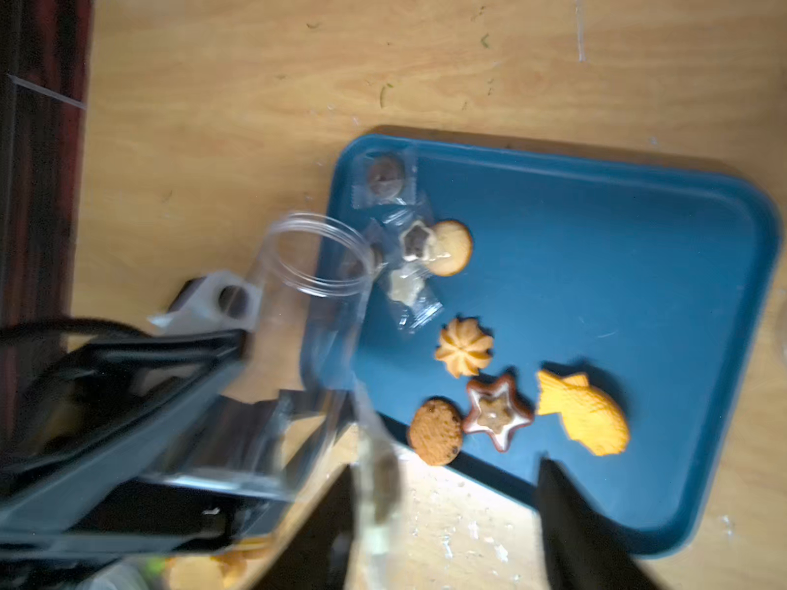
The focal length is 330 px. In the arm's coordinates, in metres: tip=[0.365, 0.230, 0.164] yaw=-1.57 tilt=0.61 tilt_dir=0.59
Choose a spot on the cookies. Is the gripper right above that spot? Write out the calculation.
Cookies: pixel (498, 411)
Spot straight below the gripper: (521, 376)
Offset right in the image ≈ -0.013 m
Offset up in the image ≈ -0.020 m
Image right, in the arm's axes = (cos(yaw), sin(yaw)) = (cos(-1.57), sin(-1.57)) = (0.001, -1.000)
Image up, in the arm's axes = (-sin(yaw), cos(yaw)) = (1.000, 0.001)
Move = offset right × image right + offset up × image up = -0.013 × (0.001, -1.000) + (-0.020) × (1.000, 0.001) = (-0.020, 0.013) m
New position = tip + move = (0.365, 0.230) + (-0.020, 0.013) = (0.345, 0.243) m
Distance to move = √((-0.020)² + 0.013²) = 0.024 m
Lined up (within 0.02 m)? 0.024 ≥ 0.02, so no
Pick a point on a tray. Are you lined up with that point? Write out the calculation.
Tray: pixel (629, 229)
Spot straight below the gripper: (521, 376)
Offset right in the image ≈ 0.068 m
Offset up in the image ≈ 0.094 m
Image right, in the arm's axes = (cos(yaw), sin(yaw)) = (cos(-1.57), sin(-1.57)) = (0.001, -1.000)
Image up, in the arm's axes = (-sin(yaw), cos(yaw)) = (1.000, 0.001)
Move = offset right × image right + offset up × image up = 0.068 × (0.001, -1.000) + 0.094 × (1.000, 0.001) = (0.094, -0.068) m
New position = tip + move = (0.365, 0.230) + (0.094, -0.068) = (0.459, 0.162) m
Distance to move = √(0.094² + (-0.068)²) = 0.116 m
Lined up (within 0.02 m)? 0.116 ≥ 0.02, so no
